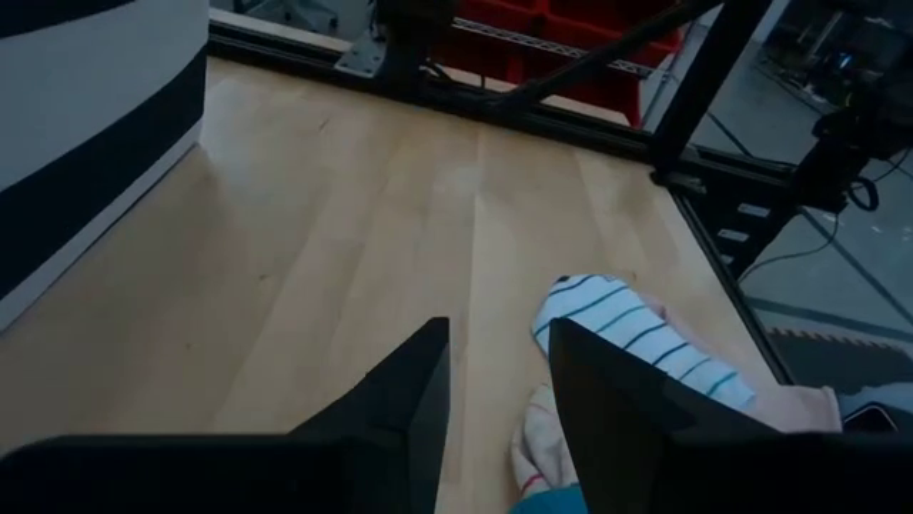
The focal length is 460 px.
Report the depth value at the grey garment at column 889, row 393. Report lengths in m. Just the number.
0.311
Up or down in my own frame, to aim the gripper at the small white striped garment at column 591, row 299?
down
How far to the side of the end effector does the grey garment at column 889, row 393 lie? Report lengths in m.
right 0.281
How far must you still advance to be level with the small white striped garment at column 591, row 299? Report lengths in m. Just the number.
0.211
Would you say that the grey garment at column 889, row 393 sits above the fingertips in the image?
no
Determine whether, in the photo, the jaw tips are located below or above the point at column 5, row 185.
below
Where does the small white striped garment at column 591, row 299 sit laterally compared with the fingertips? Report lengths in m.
right 0.085
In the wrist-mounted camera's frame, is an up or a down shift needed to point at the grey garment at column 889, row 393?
down
